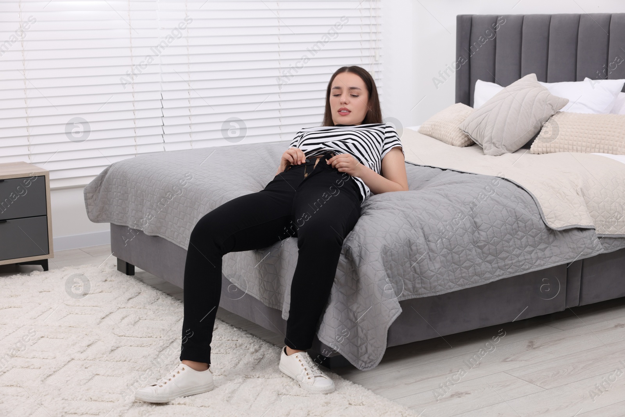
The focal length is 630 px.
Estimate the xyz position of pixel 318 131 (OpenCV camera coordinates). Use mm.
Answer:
(20, -273, 2225)

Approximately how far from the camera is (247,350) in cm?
205

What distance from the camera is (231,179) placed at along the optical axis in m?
2.34

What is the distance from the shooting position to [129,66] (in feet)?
11.8

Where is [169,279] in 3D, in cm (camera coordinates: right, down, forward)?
(-57, 28, 253)

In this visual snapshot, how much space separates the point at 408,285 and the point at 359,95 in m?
0.76

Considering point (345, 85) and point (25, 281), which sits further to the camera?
point (25, 281)

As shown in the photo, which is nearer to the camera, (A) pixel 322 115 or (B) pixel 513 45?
(B) pixel 513 45

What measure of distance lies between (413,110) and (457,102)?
703 millimetres

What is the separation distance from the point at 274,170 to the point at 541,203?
1.07 meters

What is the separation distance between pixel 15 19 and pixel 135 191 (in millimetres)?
1351

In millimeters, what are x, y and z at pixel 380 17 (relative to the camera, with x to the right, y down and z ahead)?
(478, -1346, 4449)

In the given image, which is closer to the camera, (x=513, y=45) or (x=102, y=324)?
(x=102, y=324)

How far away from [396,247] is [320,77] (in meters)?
2.71

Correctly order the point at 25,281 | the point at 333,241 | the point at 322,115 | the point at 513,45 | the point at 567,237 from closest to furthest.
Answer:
the point at 333,241, the point at 567,237, the point at 25,281, the point at 513,45, the point at 322,115

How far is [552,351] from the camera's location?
205cm

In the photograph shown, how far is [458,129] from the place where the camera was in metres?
3.17

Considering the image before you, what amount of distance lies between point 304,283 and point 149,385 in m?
0.50

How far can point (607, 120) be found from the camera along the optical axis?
2639 millimetres

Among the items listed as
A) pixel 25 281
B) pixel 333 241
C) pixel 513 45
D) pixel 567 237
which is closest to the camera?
pixel 333 241

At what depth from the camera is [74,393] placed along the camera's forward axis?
1.75 m

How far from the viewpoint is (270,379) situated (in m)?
1.82

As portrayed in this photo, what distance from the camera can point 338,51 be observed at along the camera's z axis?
434 cm
